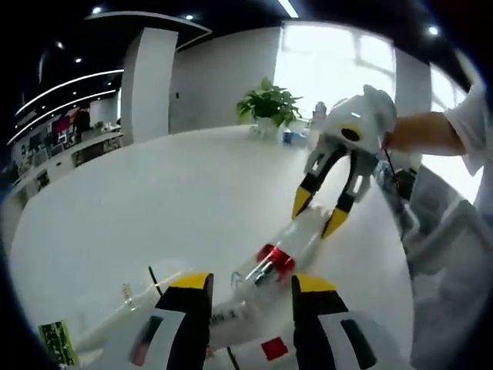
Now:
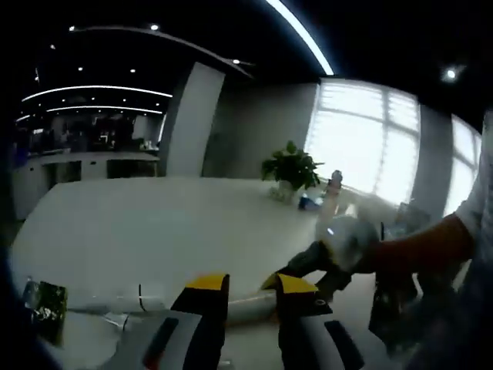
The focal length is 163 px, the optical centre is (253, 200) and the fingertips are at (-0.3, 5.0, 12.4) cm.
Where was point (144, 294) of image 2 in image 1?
[159, 279]
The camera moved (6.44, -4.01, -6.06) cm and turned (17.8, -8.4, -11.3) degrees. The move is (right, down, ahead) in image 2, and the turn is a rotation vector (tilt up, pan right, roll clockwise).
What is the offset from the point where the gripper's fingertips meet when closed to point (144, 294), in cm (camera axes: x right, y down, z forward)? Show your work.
Match in image 1: (159, 279)
Lens distortion: too large to triangulate
Depth by eye ~ 16.3 cm
Right of the camera ~ -15.4 cm
Down from the camera ~ 13.2 cm
From the fingertips = (right, down, depth) - fingertips = (-15.4, 13.2, 16.3) - (-0.3, 5.0, 12.4) = (-15.1, 8.2, 3.9) cm
If I closed now, would that point be between the fingertips? no
